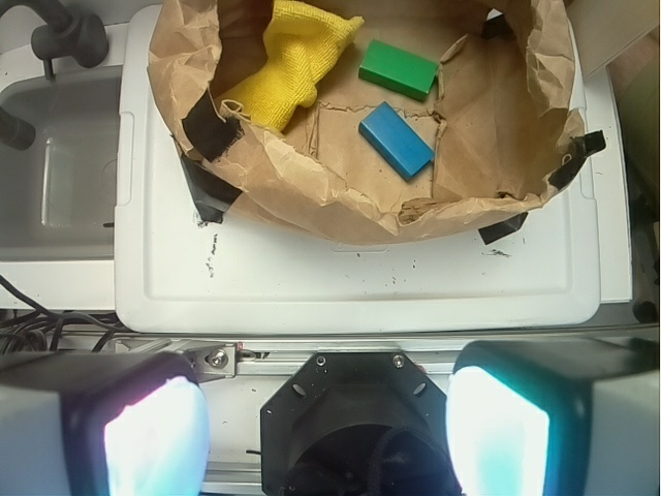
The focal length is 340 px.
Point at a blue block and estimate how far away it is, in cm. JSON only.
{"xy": [398, 140], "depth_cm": 27.4}
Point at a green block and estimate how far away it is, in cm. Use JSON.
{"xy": [400, 69], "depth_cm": 27.3}
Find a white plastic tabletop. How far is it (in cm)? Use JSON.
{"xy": [362, 280], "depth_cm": 27.8}
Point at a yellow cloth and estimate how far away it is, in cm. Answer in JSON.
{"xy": [294, 62], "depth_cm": 25.3}
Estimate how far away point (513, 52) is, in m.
0.262
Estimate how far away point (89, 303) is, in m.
0.295
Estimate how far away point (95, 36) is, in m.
0.286
